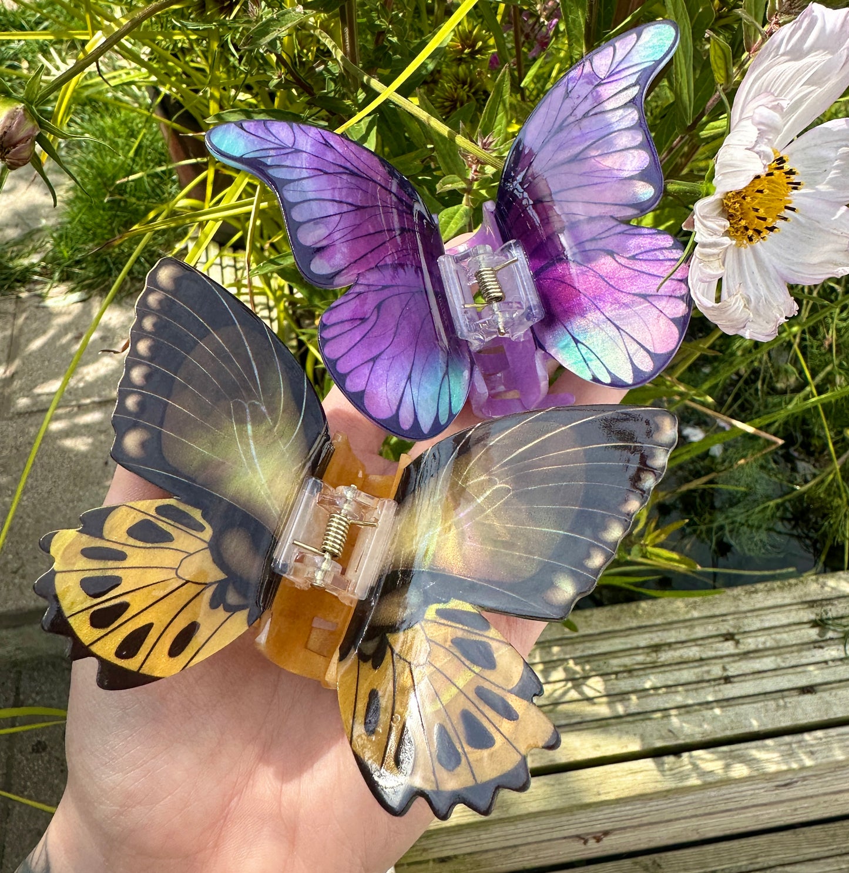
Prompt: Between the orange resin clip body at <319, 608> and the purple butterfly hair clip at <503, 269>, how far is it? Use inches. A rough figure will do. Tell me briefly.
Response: 3 inches

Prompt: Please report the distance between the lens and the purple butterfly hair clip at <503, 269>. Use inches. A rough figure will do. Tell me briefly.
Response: Close to 11 inches.

